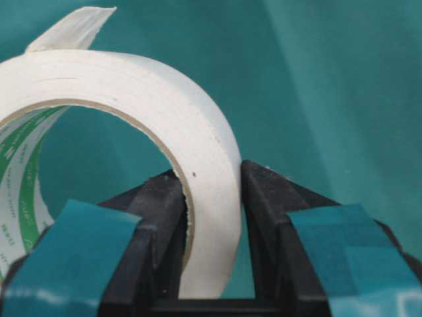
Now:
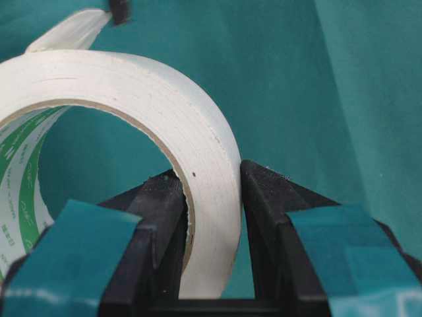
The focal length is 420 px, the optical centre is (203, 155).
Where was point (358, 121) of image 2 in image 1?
[320, 120]
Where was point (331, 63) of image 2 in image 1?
[289, 63]
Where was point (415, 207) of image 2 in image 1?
[384, 204]
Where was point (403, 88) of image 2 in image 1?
[363, 83]
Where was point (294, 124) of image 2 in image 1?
[255, 127]
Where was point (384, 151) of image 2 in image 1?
[348, 149]
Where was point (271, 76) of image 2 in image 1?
[229, 81]
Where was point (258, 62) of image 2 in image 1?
[214, 67]
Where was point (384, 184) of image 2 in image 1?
[351, 183]
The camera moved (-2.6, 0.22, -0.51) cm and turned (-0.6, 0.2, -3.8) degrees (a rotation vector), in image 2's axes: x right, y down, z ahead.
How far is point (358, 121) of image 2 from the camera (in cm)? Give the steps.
In image 1: (320, 120)
Lens distortion: small
Without the rotation = (320, 120) rotated by (0.6, -0.2, 3.8) degrees = (321, 123)
Parallax in x = 321 - 358 = -37 px
Pixels from centre = 321 - 203 = 118 px
Depth = (focal length · move right - pixels from centre · move ahead) / parallax = (420 · (-2.6) - 118 · (-0.51)) / (-37) = (-1092 - (-60.18)) / (-37) = -1031.82 / (-37) = 27.9 cm
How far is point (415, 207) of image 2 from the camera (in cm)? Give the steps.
In image 1: (384, 204)
Lens distortion: small
Without the rotation = (384, 204) rotated by (0.6, -0.2, 3.8) degrees = (379, 211)
Parallax in x = 379 - 415 = -36 px
Pixels from centre = 379 - 203 = 176 px
Depth = (focal length · move right - pixels from centre · move ahead) / parallax = (420 · (-2.6) - 176 · (-0.51)) / (-36) = (-1092 - (-89.76)) / (-36) = -1002.24 / (-36) = 27.8 cm
